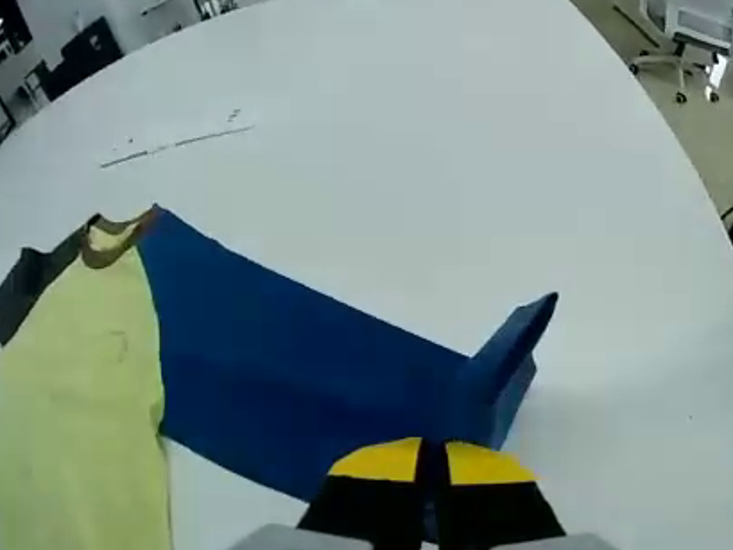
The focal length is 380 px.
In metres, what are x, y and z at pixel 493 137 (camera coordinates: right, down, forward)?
(0.103, -0.115, 0.284)

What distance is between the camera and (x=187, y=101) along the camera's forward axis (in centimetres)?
47.4

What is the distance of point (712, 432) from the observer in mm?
129

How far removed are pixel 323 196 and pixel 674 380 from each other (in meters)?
0.271

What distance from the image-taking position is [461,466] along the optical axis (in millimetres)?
89

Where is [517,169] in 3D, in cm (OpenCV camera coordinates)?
(11.0, -7.9, 25.7)

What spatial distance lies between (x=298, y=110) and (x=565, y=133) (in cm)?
27.1

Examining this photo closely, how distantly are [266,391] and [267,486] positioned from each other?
57mm

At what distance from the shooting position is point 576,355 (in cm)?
17.6

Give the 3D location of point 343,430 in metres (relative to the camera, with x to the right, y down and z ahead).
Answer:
(-0.014, 0.084, 0.191)

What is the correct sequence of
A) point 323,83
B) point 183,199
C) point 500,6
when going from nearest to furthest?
point 183,199
point 323,83
point 500,6

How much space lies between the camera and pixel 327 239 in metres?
0.261

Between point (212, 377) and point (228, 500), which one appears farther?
point (212, 377)

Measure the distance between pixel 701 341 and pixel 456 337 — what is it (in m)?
0.152

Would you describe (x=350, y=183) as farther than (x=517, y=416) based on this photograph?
Yes

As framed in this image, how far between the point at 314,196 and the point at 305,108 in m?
0.147

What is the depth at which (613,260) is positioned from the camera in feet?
0.642

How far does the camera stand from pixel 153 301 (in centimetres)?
27.1

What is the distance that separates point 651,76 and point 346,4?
2052 millimetres

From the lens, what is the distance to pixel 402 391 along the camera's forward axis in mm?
195

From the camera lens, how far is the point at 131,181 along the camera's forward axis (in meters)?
0.395

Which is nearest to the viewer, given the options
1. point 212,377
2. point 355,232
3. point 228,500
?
point 228,500

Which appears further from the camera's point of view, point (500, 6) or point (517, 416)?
point (500, 6)
